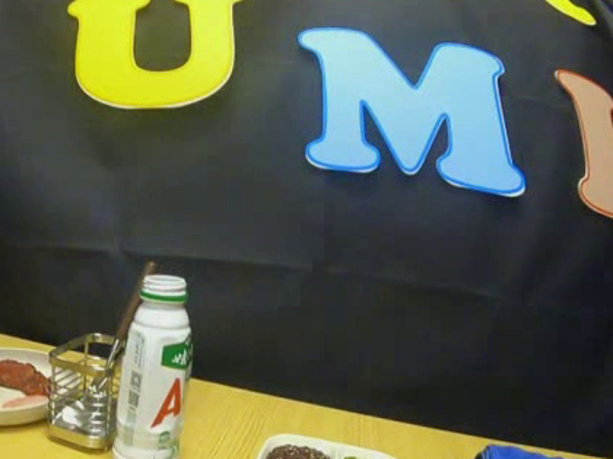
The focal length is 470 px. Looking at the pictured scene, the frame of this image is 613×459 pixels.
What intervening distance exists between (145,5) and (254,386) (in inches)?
29.33

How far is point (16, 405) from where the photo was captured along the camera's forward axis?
405mm

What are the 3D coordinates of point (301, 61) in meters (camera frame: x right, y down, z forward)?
(0.025, -0.300, 0.702)

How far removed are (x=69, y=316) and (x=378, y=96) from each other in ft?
2.116

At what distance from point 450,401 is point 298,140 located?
494 mm

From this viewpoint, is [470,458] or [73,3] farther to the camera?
[73,3]

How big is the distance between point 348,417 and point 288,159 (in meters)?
0.409

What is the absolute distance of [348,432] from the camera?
51.6cm

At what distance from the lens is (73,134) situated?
0.683m

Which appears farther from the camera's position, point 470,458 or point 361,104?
point 361,104

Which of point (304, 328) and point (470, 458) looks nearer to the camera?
point (470, 458)

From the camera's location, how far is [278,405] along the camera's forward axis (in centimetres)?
55.6

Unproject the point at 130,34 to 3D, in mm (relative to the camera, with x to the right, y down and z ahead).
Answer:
(-239, -393, 700)

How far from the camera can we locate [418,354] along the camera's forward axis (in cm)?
68.2

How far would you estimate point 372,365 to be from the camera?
680 mm

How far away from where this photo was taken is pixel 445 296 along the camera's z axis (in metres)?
0.688

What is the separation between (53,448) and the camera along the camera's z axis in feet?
1.161
